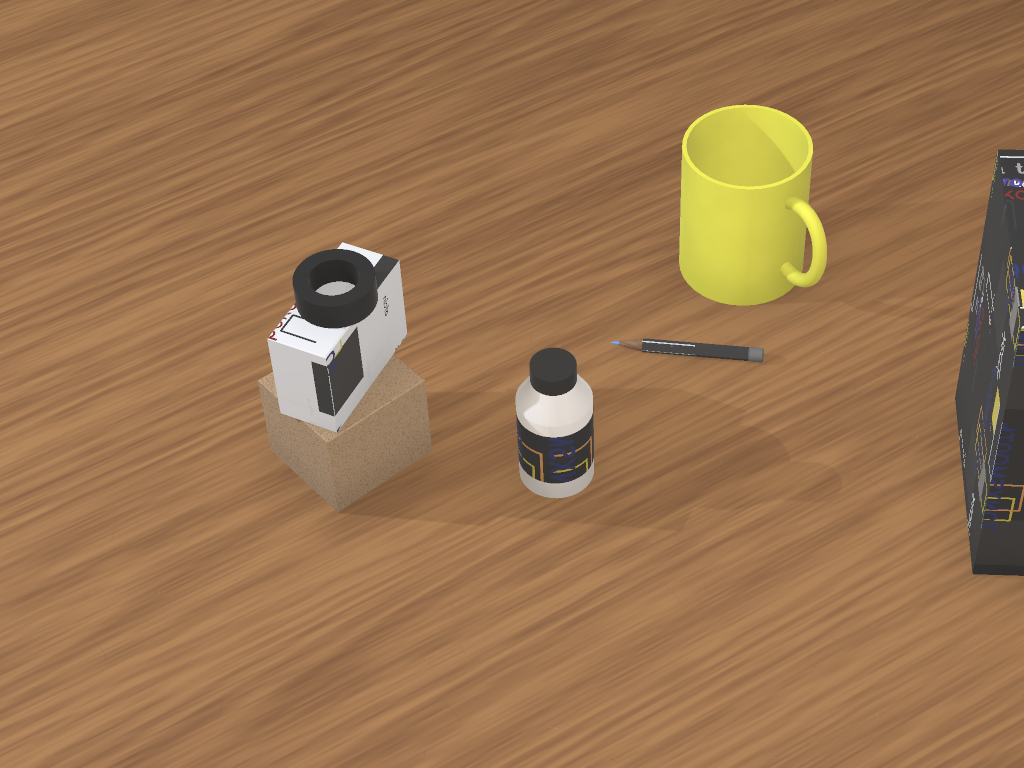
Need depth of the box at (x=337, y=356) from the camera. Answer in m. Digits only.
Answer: 1.28
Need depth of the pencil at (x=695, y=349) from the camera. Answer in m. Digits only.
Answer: 1.44
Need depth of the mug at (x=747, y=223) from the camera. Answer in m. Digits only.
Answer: 1.42
